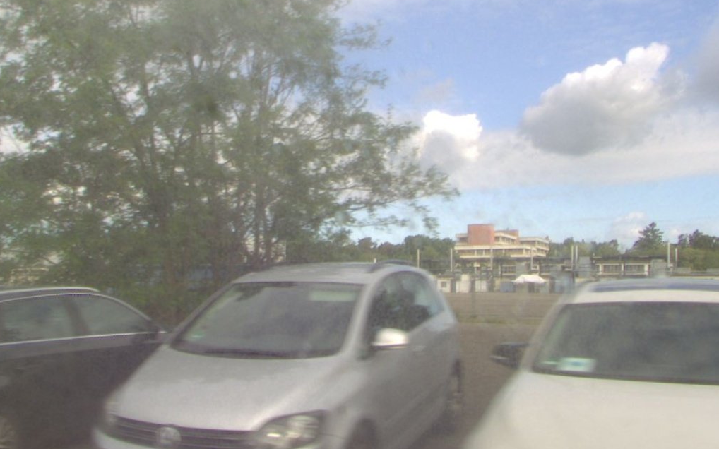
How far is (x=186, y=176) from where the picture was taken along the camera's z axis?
11496mm

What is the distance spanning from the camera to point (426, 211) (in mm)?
16718

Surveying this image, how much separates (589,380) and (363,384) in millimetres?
1316

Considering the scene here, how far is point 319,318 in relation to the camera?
6963mm

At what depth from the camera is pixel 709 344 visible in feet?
15.9

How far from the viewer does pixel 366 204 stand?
1764 cm

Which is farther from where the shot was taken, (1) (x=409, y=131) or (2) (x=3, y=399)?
(1) (x=409, y=131)

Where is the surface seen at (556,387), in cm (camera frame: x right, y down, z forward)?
(102, 82, 369)

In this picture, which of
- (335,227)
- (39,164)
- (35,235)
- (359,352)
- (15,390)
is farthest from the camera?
(335,227)

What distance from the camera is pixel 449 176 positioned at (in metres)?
16.2

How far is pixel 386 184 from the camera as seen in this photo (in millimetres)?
15875

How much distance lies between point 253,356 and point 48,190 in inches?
378

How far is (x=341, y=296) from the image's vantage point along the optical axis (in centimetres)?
518

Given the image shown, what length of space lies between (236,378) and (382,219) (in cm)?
1117

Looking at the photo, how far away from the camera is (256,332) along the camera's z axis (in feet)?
20.0

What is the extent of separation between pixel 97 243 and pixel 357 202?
28.7 feet

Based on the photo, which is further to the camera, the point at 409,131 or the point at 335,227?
the point at 409,131

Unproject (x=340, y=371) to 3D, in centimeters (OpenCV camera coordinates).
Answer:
(-13, 86, 419)

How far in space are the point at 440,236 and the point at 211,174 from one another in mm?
6964

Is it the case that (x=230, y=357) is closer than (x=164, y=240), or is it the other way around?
(x=230, y=357)

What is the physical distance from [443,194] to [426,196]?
0.37 metres

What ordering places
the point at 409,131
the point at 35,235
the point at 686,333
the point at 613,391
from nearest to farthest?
the point at 613,391, the point at 686,333, the point at 35,235, the point at 409,131

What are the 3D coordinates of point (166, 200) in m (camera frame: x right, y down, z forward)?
(-3.84, -0.45, 13.48)
